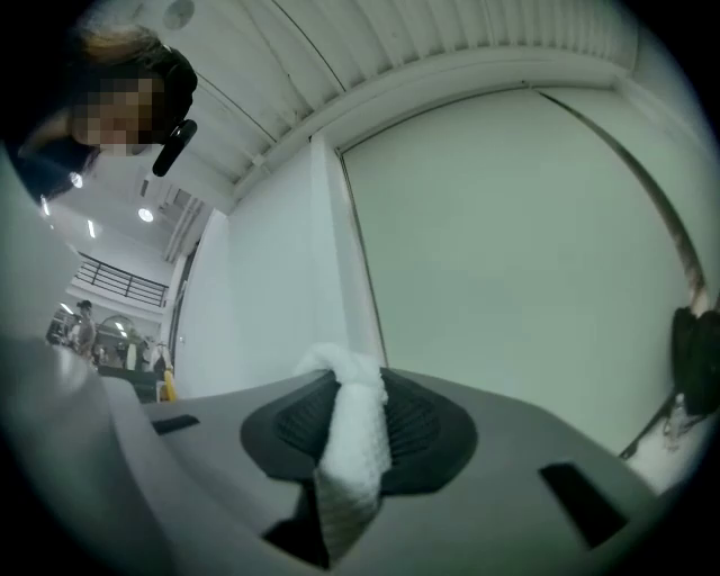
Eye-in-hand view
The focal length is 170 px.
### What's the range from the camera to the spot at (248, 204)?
118.6 cm

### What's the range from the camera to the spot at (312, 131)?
95.6 cm

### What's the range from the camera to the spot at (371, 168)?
82.5 cm

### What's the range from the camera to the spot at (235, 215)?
127.2 cm

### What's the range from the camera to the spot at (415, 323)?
50.2 cm

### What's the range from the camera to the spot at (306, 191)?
77.7 cm

